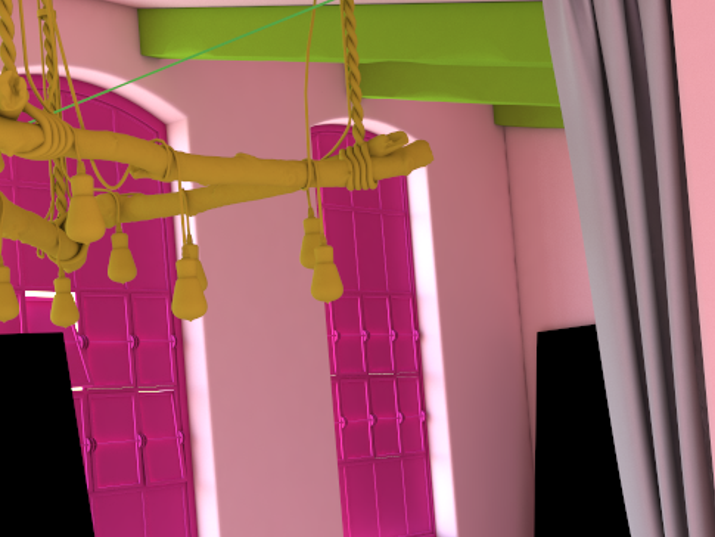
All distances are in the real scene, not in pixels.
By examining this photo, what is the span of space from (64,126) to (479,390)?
6.77m

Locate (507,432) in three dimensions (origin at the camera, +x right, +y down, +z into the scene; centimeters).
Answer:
(116, 126, 1002)

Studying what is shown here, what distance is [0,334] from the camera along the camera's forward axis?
6560mm

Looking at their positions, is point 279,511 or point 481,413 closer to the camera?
point 279,511

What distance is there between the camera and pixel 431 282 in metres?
9.63

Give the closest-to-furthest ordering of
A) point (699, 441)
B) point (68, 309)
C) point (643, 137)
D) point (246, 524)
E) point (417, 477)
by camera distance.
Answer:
point (699, 441) → point (643, 137) → point (68, 309) → point (246, 524) → point (417, 477)

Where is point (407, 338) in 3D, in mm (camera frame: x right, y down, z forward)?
(366, 516, 9596)

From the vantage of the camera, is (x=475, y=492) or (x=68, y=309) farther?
(x=475, y=492)

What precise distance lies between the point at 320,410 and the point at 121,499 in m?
1.59

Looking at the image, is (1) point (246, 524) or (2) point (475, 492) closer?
(1) point (246, 524)

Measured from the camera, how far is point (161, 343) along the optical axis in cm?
782

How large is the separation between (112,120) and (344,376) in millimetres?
2438

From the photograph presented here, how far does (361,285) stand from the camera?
9304mm

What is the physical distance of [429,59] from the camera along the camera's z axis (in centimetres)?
634

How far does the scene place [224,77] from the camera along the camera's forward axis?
8.25m

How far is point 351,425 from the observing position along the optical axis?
9004 mm

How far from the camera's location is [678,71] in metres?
2.90

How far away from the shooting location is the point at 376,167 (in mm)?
4296

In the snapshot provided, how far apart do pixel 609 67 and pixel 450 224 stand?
6727 mm

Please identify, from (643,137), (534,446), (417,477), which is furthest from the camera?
(534,446)

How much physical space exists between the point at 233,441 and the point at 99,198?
3451 mm

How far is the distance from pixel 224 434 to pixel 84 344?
1.04 m

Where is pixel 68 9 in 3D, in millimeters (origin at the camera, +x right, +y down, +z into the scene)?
(-1612, -1435, 7394)
